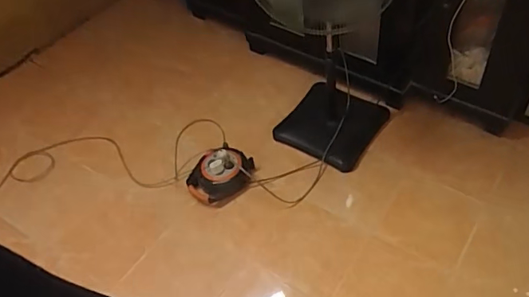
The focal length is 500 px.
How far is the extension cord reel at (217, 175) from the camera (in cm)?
176.6
